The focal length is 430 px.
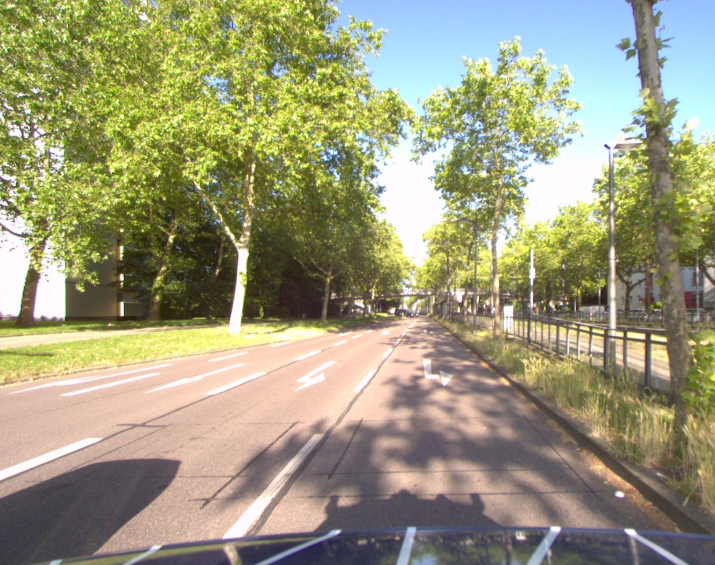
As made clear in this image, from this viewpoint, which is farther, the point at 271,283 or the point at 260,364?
the point at 271,283

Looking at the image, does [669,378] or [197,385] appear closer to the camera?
[669,378]

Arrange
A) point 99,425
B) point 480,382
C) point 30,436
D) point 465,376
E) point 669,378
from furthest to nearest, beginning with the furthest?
point 465,376
point 480,382
point 99,425
point 30,436
point 669,378

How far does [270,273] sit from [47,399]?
37819 millimetres

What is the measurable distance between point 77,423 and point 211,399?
2.16 m

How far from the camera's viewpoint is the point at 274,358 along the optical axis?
1652 cm

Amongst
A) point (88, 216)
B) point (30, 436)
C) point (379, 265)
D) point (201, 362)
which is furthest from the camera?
point (379, 265)

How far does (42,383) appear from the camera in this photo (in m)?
11.8

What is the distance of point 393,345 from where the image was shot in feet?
66.3

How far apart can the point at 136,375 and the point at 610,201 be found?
12943 millimetres

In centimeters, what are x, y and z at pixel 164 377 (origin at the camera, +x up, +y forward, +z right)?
(-265, 1230, -522)

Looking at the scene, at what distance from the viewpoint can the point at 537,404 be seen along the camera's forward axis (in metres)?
6.21

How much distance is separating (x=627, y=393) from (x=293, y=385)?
23.3 feet

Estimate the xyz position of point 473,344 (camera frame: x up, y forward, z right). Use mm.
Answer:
(-2422, 16000, 4549)

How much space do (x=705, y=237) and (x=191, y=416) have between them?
7.81 metres

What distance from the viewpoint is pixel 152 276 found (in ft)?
131

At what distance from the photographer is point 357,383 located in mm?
9890

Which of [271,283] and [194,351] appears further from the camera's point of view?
[271,283]

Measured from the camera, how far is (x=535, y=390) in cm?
699

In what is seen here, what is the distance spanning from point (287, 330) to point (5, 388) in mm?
20063

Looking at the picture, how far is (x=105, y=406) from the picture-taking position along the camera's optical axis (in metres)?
8.77

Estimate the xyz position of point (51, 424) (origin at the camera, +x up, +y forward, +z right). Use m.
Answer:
(-2.37, 7.58, -4.99)

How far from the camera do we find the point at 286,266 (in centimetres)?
5093
